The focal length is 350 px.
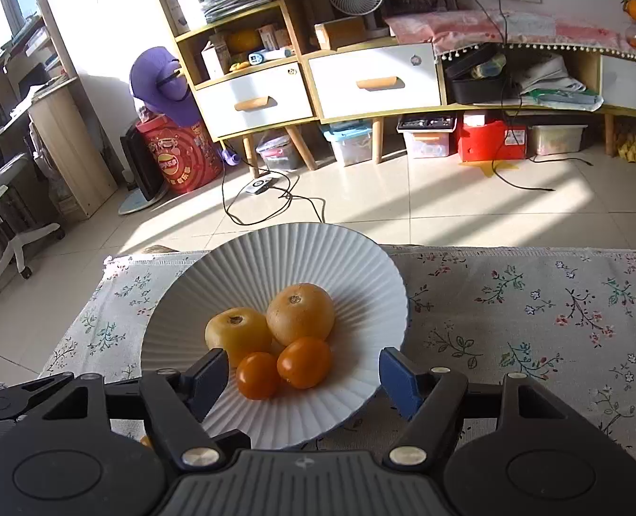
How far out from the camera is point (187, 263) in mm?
374

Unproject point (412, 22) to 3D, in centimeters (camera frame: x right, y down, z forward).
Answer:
(26.8, -65.3, 79.0)

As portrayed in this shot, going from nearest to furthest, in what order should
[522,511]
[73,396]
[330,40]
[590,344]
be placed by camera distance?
[522,511]
[73,396]
[590,344]
[330,40]

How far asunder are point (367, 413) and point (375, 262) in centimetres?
11.0

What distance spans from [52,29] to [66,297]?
1304 millimetres

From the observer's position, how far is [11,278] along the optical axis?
1307 mm

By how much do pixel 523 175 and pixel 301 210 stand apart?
2.197ft

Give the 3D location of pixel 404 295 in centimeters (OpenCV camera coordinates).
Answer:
(5.7, 2.4, 22.6)

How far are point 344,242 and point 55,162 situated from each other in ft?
5.421

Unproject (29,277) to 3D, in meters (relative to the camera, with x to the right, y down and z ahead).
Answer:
(-1.346, 0.076, 1.235)

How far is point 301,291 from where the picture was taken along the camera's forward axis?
0.797 ft

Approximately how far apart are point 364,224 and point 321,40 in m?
0.533

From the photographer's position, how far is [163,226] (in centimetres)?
115.6

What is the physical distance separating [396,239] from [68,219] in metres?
1.640

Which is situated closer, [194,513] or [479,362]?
[194,513]

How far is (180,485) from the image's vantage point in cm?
4.5

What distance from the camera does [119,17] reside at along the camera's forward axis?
104.1 cm

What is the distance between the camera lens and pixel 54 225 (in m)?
1.403

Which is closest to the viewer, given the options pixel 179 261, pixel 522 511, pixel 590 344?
pixel 522 511

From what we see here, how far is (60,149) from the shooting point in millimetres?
1292

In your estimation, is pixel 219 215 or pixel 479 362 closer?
pixel 479 362

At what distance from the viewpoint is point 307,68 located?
891mm

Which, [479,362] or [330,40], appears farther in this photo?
[330,40]
